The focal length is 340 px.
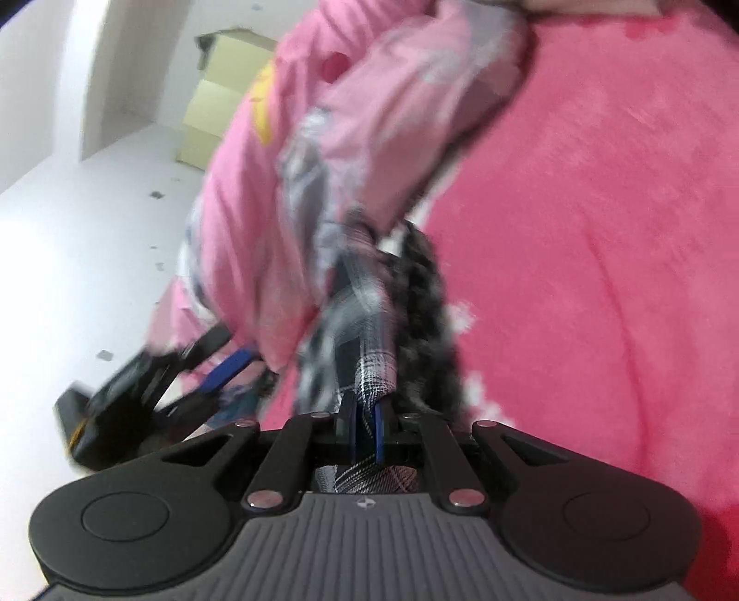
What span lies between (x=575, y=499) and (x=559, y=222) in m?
0.160

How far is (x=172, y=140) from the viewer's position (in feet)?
6.905

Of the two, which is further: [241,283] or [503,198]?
[241,283]

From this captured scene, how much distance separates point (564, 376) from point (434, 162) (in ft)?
0.933

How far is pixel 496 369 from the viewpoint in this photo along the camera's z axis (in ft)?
0.561

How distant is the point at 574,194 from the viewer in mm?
158

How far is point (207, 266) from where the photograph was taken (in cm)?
55.1

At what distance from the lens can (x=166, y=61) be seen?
65.45 inches

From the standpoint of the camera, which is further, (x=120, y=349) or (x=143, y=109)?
(x=143, y=109)

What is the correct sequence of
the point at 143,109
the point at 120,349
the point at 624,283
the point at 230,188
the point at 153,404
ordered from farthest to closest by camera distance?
the point at 143,109, the point at 120,349, the point at 230,188, the point at 153,404, the point at 624,283

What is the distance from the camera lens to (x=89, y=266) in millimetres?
1399

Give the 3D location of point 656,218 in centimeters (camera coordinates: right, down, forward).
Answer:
(12.2, -4.5, 10.3)

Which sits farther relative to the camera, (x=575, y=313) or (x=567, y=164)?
(x=567, y=164)

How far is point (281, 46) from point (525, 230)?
0.459 meters

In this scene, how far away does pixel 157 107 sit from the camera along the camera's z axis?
1.953 metres

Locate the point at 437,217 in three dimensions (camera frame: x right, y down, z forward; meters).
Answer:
(0.069, -0.106, 0.328)

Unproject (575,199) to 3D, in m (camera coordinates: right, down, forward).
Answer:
(0.114, -0.069, 0.157)

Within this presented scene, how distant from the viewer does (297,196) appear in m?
0.467

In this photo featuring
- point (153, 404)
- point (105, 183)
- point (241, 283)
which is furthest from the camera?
point (105, 183)

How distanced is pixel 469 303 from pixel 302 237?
36.4cm

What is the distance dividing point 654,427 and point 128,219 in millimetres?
2277

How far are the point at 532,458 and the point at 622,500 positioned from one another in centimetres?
2.7

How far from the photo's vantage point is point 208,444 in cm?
7.6
